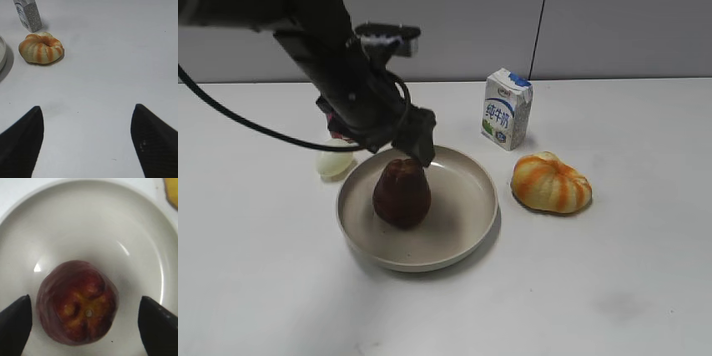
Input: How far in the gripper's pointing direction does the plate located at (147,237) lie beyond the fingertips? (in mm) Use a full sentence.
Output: The approach depth from the fingertips to the plate located at (147,237) is about 112 mm.
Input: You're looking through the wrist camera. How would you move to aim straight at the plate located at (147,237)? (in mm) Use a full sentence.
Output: The planar move that aligns the end effector with the plate located at (147,237) is 75 mm to the right and 24 mm up.
